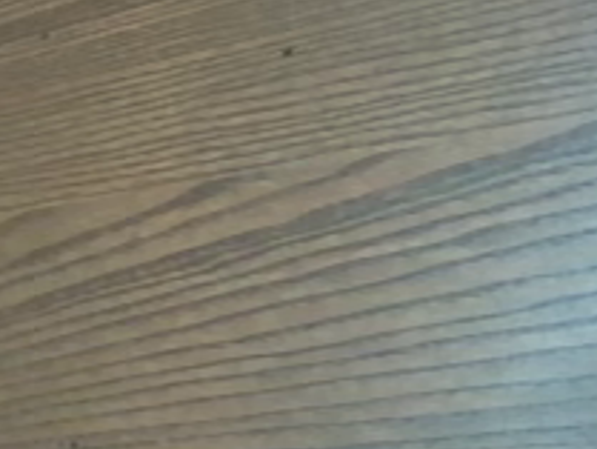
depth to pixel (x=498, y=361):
33 cm.
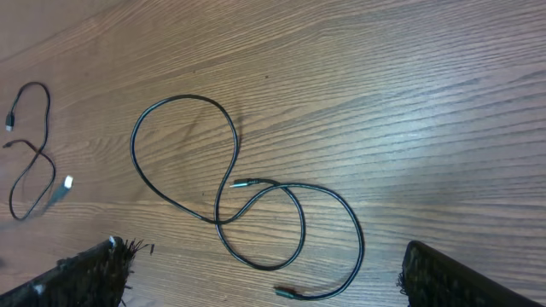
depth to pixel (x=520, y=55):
25 cm.
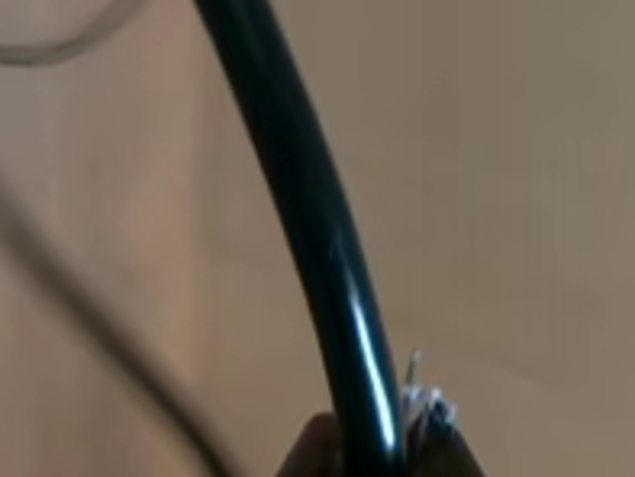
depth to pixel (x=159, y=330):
86 cm.
